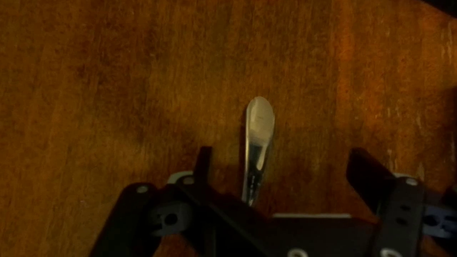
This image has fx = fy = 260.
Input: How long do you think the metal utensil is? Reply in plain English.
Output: The real-world length of the metal utensil comes to approximately 0.07 m.
